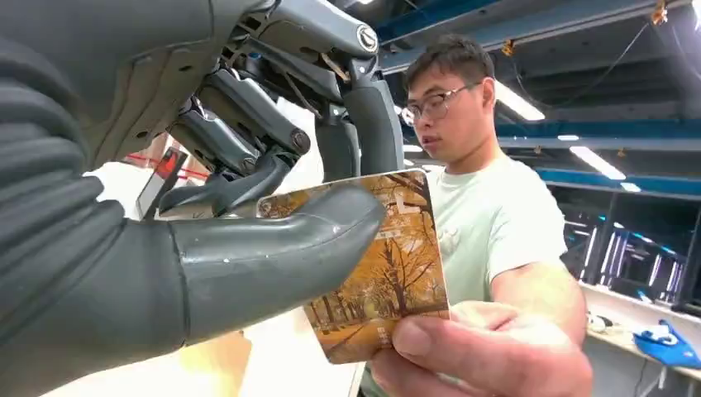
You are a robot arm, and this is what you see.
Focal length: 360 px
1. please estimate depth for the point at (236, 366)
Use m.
approximately 0.61 metres
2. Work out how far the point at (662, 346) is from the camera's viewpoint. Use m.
approximately 1.69 metres
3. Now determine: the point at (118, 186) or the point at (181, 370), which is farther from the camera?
the point at (118, 186)
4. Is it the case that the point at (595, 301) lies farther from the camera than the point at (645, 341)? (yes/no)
yes
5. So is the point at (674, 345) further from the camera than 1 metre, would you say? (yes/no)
yes
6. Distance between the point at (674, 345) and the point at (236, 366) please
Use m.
approximately 2.05 metres
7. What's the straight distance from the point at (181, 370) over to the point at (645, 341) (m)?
approximately 2.09 metres
